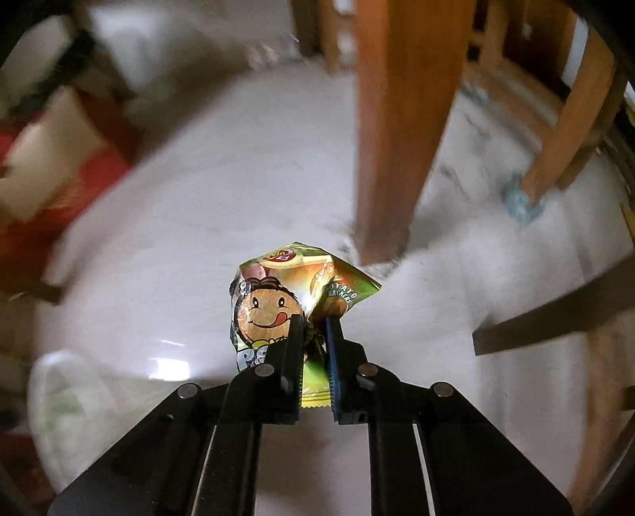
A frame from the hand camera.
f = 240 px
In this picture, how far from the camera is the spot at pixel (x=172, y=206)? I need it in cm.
40 cm.
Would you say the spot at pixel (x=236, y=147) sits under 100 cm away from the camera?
Yes.
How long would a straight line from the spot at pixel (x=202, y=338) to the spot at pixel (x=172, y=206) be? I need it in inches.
10 in.
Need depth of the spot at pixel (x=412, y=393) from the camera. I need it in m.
0.06 m.
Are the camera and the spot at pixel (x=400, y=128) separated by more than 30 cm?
No.
